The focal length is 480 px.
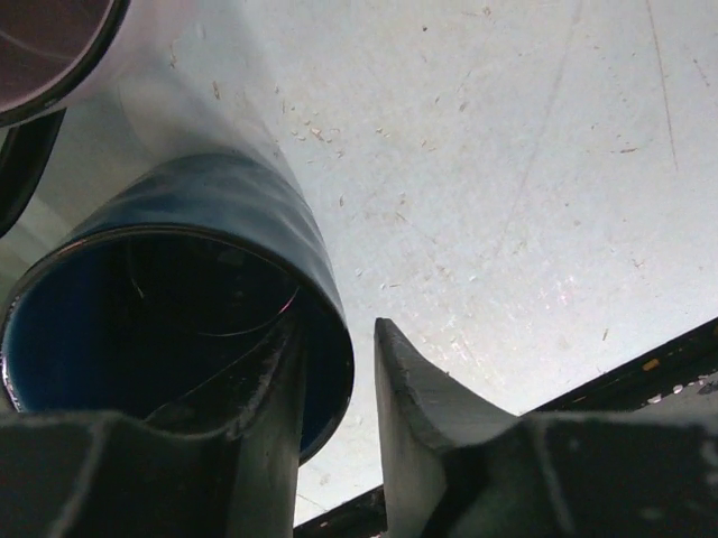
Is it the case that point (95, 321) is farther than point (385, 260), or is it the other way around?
point (385, 260)

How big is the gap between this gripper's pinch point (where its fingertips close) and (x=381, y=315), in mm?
77

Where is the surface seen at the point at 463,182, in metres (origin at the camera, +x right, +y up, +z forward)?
(0.043, 0.036, 0.201)

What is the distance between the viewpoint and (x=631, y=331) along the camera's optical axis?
0.825 ft

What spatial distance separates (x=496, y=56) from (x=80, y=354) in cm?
17.7

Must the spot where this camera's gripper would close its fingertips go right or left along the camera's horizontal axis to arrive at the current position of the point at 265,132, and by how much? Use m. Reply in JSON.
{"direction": "left", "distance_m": 0.029}

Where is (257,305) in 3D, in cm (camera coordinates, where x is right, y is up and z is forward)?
(-4.3, -1.5, 20.4)

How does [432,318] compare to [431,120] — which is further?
[432,318]

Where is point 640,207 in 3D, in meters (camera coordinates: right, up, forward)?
(0.126, 0.027, 0.219)

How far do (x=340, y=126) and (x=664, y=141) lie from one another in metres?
0.138

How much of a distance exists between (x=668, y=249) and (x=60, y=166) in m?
0.265

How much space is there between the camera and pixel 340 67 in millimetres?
175

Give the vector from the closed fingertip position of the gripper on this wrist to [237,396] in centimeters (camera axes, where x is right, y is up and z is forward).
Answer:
(-1.5, -0.4, -6.5)

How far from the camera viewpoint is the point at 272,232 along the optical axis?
4.83 inches

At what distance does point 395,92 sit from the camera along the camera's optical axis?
18.1 cm

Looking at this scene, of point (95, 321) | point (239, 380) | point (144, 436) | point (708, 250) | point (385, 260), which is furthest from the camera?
point (708, 250)

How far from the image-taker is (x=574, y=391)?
0.874ft

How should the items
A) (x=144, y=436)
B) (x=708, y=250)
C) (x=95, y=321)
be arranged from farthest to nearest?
(x=708, y=250) → (x=95, y=321) → (x=144, y=436)

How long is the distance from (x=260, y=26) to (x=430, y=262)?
0.381ft

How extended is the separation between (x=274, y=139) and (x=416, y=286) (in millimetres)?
90

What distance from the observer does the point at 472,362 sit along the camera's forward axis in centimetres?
24.5

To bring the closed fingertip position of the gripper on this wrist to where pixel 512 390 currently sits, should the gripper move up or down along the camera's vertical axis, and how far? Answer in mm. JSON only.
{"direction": "down", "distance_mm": 46}

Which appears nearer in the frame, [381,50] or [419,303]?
[381,50]

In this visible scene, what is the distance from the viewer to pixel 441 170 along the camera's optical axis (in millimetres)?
198

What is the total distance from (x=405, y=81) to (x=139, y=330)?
0.138m

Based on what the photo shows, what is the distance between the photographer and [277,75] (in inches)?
6.79

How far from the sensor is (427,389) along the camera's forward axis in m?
0.088
